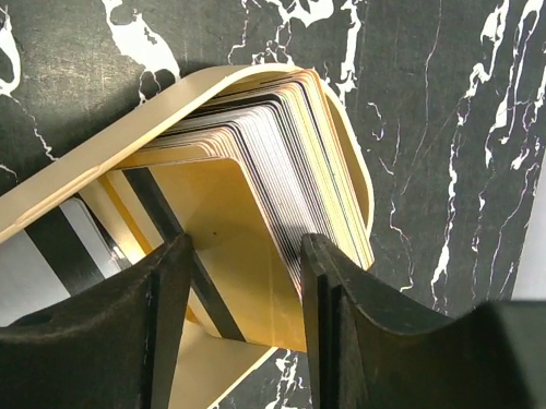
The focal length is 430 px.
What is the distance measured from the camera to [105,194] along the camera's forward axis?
15.8cm

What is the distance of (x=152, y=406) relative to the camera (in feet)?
0.28

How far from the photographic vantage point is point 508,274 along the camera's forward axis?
359mm

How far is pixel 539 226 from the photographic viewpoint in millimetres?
369

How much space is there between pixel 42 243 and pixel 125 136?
0.177 feet

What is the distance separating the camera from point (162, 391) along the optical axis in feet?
0.30

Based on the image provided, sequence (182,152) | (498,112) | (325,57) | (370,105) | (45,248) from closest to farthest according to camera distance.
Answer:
1. (182,152)
2. (45,248)
3. (325,57)
4. (370,105)
5. (498,112)

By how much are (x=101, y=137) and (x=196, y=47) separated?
54mm

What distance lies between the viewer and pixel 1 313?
0.487ft

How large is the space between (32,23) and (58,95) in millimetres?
24

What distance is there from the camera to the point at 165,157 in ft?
0.44

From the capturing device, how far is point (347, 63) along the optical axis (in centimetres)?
20.9

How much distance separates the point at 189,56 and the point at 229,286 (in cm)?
9.0

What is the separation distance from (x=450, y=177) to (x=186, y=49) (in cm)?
19.3

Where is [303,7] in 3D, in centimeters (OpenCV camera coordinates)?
(1.3, -8.7, 18.7)

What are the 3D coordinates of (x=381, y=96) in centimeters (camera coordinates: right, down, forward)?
(5.8, -5.7, 22.6)

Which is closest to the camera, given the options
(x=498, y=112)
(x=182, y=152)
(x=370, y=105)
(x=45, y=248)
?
(x=182, y=152)

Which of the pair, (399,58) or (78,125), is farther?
(399,58)

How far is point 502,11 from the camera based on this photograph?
0.26m

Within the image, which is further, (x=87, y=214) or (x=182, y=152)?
(x=87, y=214)

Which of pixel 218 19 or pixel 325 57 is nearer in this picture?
pixel 218 19

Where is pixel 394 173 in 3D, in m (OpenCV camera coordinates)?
(0.070, -0.018, 0.249)

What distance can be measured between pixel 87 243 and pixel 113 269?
0.01m
